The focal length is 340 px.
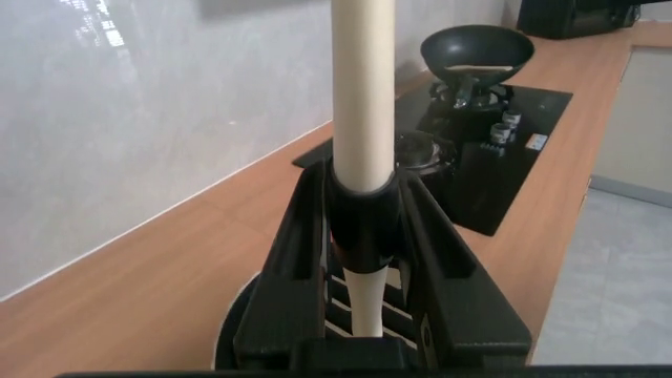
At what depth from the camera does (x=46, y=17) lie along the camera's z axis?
418 mm

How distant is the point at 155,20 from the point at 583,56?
47.54 inches

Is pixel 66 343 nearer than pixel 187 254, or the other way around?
pixel 66 343

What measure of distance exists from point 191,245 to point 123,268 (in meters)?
0.098

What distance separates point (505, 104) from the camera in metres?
0.784

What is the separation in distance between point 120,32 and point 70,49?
69 mm

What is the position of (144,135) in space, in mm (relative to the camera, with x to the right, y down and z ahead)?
(-312, -94, 561)

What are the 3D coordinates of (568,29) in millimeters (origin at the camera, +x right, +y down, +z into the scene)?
(837, -586, 1218)

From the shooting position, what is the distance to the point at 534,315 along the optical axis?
380mm

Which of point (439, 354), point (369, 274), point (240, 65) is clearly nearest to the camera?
point (439, 354)

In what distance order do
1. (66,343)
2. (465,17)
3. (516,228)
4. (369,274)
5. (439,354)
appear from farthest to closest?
(465,17) → (516,228) → (66,343) → (369,274) → (439,354)

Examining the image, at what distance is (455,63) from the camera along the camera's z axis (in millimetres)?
940

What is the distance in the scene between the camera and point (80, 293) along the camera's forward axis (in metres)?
0.465

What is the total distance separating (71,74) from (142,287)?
0.991 ft

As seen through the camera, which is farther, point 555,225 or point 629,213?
point 629,213

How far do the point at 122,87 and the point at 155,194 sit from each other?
19.0 centimetres

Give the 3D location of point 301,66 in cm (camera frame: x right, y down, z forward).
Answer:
(-7.6, -29.2, 79.2)

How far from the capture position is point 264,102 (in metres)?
0.745

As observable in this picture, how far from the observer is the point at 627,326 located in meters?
1.180

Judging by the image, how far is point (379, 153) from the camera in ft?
0.274

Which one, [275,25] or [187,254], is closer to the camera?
[187,254]

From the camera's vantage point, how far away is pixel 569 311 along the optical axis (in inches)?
48.34

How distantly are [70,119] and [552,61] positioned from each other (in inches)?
48.26
